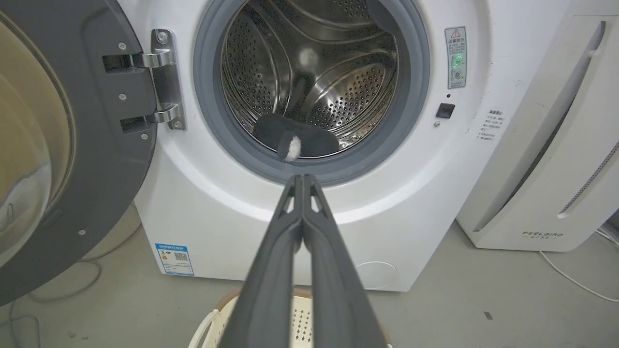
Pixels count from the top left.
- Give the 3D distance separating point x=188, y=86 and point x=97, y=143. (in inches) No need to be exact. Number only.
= 5
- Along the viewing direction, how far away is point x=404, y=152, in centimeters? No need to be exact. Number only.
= 40
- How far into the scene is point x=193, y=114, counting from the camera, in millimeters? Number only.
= 373
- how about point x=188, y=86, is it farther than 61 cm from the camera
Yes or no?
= No.
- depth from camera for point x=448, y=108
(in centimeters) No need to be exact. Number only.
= 36
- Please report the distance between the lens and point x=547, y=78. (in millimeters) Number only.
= 554
